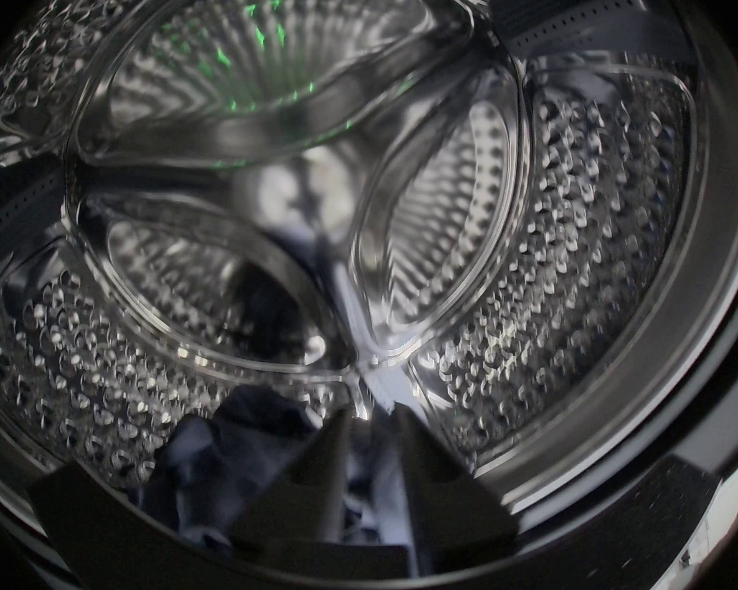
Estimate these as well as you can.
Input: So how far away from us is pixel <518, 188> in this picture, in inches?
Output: 8.1 inches
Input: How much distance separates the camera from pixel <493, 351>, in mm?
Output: 236 millimeters
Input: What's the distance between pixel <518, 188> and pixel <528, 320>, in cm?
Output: 15.2 centimeters
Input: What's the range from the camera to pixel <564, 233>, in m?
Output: 0.169 meters
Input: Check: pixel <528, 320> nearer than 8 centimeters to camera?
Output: No
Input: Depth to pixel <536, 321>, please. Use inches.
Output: 7.8 inches
